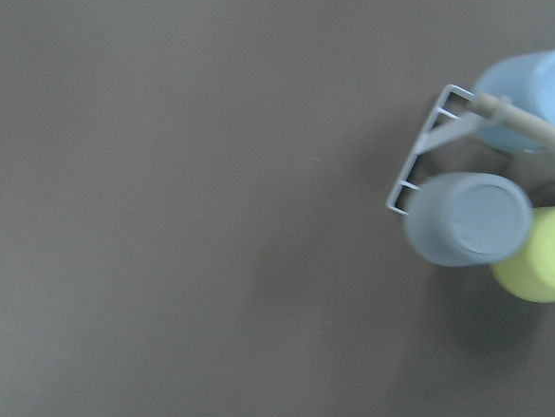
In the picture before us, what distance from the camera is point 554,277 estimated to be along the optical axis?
0.807 ft

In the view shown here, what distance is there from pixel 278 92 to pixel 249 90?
2.9 cm

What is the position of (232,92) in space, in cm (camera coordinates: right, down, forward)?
(-4.4, -11.5, 44.0)

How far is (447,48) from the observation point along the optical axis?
43.2 centimetres

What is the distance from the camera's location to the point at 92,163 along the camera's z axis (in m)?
0.444

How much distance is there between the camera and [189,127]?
44.1 cm

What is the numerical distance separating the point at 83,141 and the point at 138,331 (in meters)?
0.197

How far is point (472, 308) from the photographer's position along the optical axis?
0.427m

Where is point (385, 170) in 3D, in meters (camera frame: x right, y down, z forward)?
(0.106, -0.037, 0.432)

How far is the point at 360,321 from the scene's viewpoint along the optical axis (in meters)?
0.431

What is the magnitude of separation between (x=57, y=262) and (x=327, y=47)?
0.344m

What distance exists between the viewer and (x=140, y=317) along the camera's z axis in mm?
439

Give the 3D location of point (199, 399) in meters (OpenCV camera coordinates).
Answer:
(-0.076, 0.188, 0.435)

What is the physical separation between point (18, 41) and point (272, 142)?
10.90 inches

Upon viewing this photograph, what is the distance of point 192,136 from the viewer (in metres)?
0.441

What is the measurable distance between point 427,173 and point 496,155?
0.070 metres

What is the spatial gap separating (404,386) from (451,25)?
35.7 centimetres

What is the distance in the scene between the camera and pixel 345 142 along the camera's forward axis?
43.4 cm
